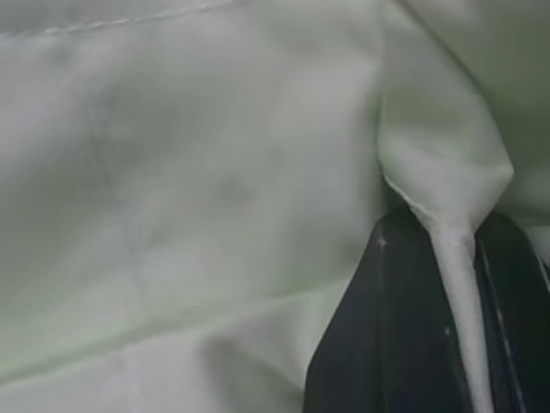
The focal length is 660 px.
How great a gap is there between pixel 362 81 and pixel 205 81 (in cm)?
2.1

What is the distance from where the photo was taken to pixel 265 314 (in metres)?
0.09

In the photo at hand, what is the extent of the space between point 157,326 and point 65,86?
3.3 centimetres

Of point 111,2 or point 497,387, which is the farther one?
point 111,2

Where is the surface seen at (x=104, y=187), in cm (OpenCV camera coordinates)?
(-2.2, -0.3, 8.9)

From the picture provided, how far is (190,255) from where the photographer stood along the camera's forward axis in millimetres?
89

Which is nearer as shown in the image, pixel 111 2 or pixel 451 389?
pixel 451 389

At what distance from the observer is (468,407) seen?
58 millimetres

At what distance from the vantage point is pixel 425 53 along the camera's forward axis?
75 millimetres

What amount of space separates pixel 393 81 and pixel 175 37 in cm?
3.2

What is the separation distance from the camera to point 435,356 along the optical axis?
6.2cm

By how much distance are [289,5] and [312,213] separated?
3.0cm

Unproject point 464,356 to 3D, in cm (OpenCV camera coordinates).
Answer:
(1.9, 1.5, 6.5)

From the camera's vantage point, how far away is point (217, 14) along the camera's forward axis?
92 millimetres

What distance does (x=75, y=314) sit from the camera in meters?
0.09

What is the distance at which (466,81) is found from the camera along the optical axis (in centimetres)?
7.4

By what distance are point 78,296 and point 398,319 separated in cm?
4.4

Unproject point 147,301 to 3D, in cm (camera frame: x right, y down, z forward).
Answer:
(-1.6, 1.2, 8.7)

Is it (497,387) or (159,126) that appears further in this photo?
(159,126)

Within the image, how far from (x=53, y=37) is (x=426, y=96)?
0.05 m

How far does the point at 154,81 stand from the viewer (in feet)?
0.29
